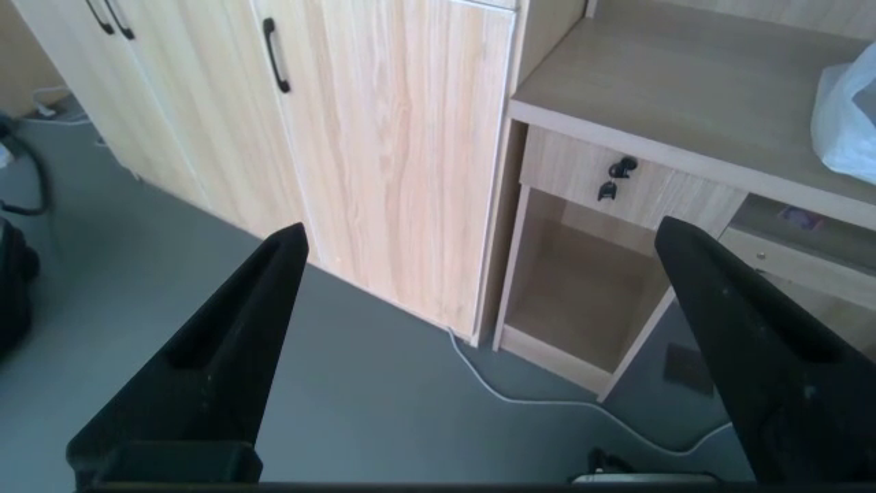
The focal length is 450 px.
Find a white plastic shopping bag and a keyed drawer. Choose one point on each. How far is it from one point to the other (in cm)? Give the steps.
White plastic shopping bag: at (843, 114), depth ≈ 46.9 cm
Keyed drawer: at (567, 163), depth ≈ 63.8 cm
Gap across the image ≈ 24.3 cm
Depth gap = 63.8 - 46.9 = 16.9 cm
Distance = sqrt(gap across the image^2 + depth gap^2) = sqrt(24.3^2 + 16.9^2) = 29.6 cm
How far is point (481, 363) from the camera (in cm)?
110.7
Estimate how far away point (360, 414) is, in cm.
104.0
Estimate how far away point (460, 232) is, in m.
0.832
